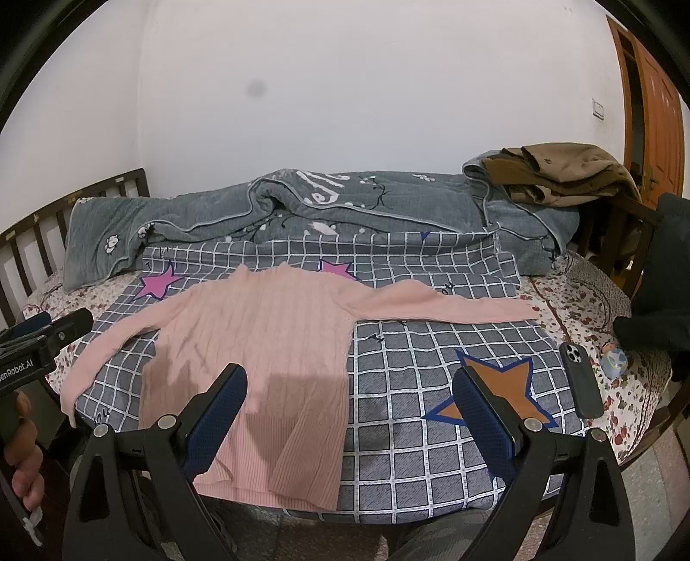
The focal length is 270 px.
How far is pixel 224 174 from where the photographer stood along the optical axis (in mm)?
989

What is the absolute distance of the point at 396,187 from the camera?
75.1 cm

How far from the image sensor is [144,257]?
2.013 feet

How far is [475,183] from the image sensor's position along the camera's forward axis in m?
0.66

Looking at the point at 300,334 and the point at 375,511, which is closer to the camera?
the point at 375,511

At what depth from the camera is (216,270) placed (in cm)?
63.9

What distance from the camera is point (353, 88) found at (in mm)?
778

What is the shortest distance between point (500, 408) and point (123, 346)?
1.908ft

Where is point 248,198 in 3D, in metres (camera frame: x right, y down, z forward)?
(-0.291, -0.274, 0.685)

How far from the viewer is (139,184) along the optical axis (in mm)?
959

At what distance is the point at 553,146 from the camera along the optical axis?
0.48 meters

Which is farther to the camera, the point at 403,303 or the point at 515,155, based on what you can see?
the point at 515,155

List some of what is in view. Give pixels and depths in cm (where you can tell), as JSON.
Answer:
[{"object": "small toy", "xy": [615, 363]}, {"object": "phone", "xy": [580, 380]}, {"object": "sweater", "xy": [259, 341], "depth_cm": 40.4}]

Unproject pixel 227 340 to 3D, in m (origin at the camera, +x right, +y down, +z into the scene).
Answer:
(-0.205, 0.075, 0.404)

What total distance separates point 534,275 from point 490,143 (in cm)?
58.6

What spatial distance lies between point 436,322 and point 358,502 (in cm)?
31.8

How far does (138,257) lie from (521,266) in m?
1.13
